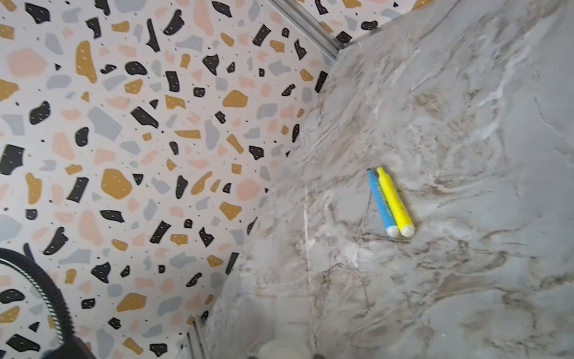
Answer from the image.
**Question:** Farther one, the spot at pixel (219,227) or the spot at pixel (366,171)?
[A] the spot at pixel (219,227)
[B] the spot at pixel (366,171)
**Answer:** A

**Question:** depth from camera for the spot at pixel (426,264)
[A] 62.5 cm
[B] 120.7 cm
[C] 233.0 cm
[D] 32.4 cm
**Answer:** D

**Question:** What's the camera's distance to the spot at pixel (289,6)?
[A] 153.5 cm
[B] 78.3 cm
[C] 39.9 cm
[D] 20.4 cm
**Answer:** B

**Question:** What's the distance from my viewpoint to the spot at pixel (232,99)?
[A] 23.9 cm
[B] 43.0 cm
[C] 77.3 cm
**Answer:** C

**Question:** Depth of the spot at pixel (192,64) from the viewer?
[A] 308.8 cm
[B] 150.5 cm
[C] 73.3 cm
**Answer:** C

**Question:** What's the z-distance of the spot at pixel (265,211) from the camera?
[A] 36.4 cm
[B] 72.2 cm
**Answer:** B

